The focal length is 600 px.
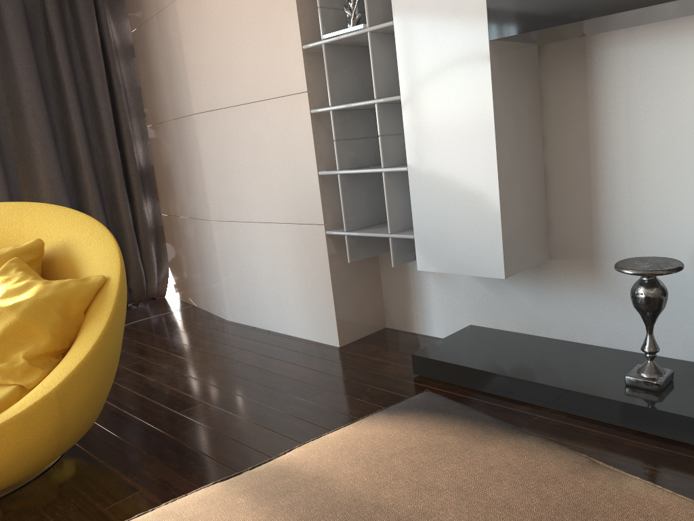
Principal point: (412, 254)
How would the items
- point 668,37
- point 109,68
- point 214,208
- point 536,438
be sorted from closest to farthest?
point 536,438, point 668,37, point 214,208, point 109,68

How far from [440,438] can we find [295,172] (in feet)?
7.23

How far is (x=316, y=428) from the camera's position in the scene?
2.42 m

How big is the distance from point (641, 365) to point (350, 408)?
3.96 feet

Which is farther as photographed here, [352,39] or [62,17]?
[62,17]

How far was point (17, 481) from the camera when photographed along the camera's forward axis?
2.04 meters

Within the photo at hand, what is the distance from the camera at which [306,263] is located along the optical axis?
339 centimetres

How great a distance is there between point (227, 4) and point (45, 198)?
6.37ft

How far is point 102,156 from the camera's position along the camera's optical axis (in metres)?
4.44

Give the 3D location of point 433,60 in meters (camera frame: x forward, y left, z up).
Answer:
(2.52, -0.09, 0.82)

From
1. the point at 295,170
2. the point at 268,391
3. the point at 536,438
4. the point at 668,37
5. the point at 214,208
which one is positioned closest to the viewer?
the point at 536,438

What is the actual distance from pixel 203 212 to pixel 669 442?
10.5 feet

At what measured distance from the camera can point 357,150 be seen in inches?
124

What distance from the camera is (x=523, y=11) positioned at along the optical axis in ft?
7.24

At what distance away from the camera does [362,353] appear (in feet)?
10.6

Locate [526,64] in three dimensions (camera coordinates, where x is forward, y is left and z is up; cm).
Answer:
(254, -49, 81)

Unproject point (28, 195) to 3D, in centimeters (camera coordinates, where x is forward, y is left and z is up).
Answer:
(409, 264, 41)

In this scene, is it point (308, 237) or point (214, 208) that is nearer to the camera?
point (308, 237)

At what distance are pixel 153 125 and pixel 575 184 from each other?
3361 millimetres

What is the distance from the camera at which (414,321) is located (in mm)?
3462

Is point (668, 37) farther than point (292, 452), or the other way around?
point (668, 37)

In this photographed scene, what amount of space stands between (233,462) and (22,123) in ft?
10.2

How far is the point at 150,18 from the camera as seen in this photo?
414 cm
